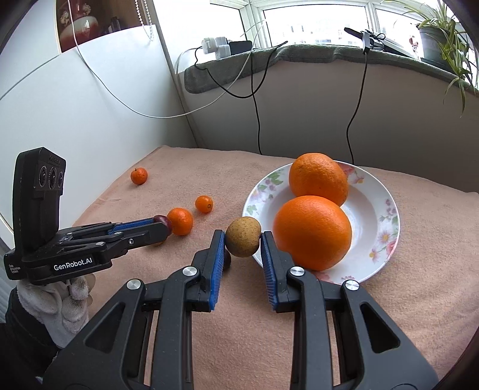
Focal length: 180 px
Prompt: In three-dimensional space, how far apart are the tan fruit at pixel (242, 236) and the plate at pixel (377, 210)?
Response: The real-world distance between the tan fruit at pixel (242, 236) and the plate at pixel (377, 210) is approximately 168 millimetres.

Prompt: For my lab report, what is the width of the tan fruit at pixel (242, 236)?
Response: The span of the tan fruit at pixel (242, 236) from edge to edge is 22 millimetres.

Prompt: What's the range from the camera to the tan fruit at pixel (242, 236)?
Response: The scene depth at the tan fruit at pixel (242, 236) is 112 millimetres.

